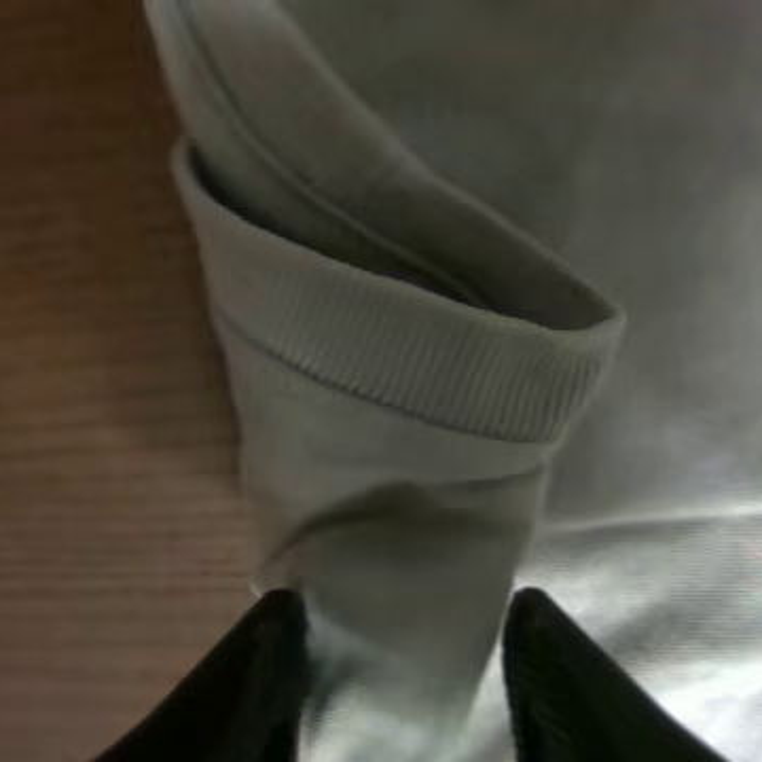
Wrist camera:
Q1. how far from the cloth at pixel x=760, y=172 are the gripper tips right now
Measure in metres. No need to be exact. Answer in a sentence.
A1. The gap from the gripper tips to the cloth at pixel x=760, y=172 is around 0.08 metres.

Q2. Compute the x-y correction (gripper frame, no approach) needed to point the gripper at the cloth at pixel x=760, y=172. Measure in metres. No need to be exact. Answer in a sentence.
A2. The in-plane displacement from the gripper axis to the cloth at pixel x=760, y=172 amounts to 0.04 metres to the right and 0.06 metres up.

